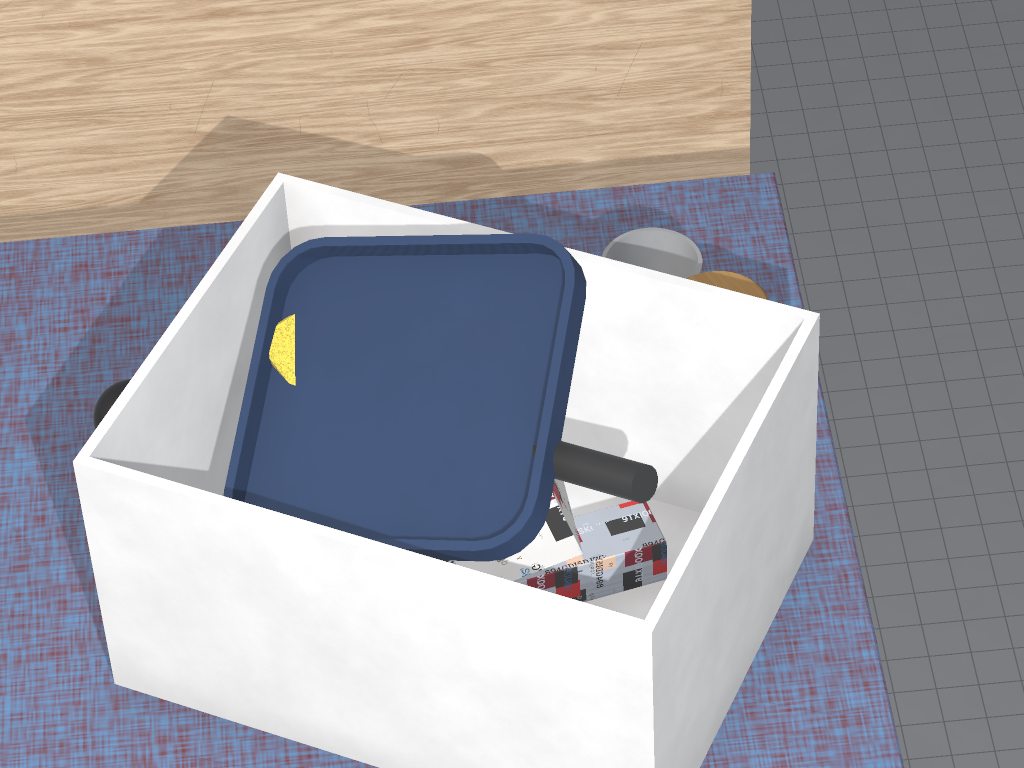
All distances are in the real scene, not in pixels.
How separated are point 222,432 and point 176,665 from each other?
0.594 feet

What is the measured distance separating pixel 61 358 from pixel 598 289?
47.6cm

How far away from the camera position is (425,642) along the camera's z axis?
2201 millimetres

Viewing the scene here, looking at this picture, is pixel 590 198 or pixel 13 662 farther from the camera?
pixel 590 198

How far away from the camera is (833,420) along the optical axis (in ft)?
12.489

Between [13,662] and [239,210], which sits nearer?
[13,662]

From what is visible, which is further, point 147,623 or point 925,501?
point 925,501

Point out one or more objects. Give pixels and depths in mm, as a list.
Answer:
- tray (414, 390): 2286 mm

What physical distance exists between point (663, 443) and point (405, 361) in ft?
0.751

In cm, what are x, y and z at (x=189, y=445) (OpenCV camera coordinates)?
(-22.1, 4.2, 237.4)

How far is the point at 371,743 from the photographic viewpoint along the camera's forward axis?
2.301m

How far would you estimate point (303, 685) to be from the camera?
2288 mm

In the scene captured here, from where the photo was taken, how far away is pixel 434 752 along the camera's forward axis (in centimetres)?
227.9

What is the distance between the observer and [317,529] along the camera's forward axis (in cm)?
217.3

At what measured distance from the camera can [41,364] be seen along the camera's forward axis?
2606 mm

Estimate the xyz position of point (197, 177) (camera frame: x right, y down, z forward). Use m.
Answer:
(-0.268, -0.176, 2.952)

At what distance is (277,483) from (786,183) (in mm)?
1874

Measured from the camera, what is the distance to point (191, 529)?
2.221m
